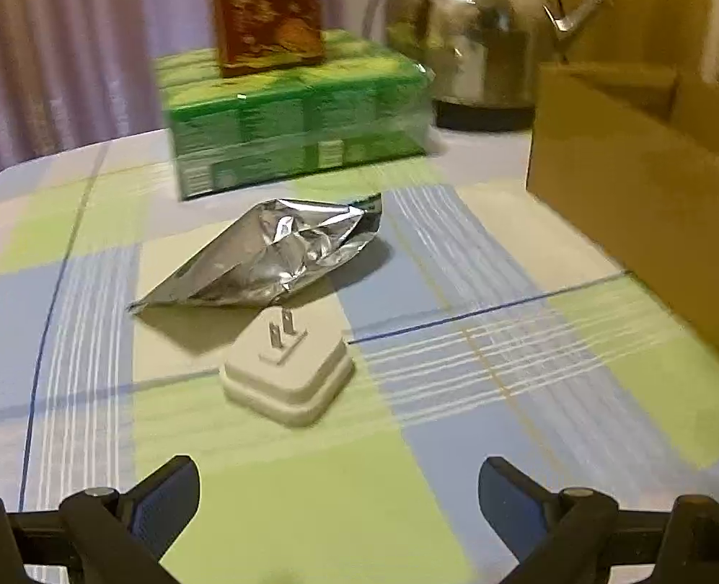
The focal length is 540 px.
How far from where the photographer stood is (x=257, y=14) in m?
0.47

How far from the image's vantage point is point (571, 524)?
0.265 feet

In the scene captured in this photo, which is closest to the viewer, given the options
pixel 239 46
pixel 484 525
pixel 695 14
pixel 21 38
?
pixel 484 525

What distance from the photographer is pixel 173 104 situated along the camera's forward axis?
45.3 centimetres

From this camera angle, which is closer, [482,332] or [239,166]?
[482,332]

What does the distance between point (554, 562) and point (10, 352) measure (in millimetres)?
389

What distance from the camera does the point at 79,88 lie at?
124.8cm

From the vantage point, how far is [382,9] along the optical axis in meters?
0.62

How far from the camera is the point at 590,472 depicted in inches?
10.30

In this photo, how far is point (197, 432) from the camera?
28.7 cm

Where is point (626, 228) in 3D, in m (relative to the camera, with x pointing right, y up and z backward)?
(0.212, 0.054, -0.393)

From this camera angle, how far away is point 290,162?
1.693 ft

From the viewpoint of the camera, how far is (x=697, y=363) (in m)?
0.32

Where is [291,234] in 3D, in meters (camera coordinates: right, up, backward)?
(-0.048, 0.041, -0.382)

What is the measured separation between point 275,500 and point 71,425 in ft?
0.46

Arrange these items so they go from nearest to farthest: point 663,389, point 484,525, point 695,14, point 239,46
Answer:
point 484,525, point 663,389, point 239,46, point 695,14

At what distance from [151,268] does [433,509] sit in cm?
29.0

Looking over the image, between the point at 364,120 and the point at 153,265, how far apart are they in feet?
0.81

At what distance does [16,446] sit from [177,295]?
14.1 cm

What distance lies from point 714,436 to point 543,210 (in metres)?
0.27

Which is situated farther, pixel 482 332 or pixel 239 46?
pixel 239 46

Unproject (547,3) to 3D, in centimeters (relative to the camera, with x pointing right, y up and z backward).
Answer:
(23.5, 36.4, -57.8)
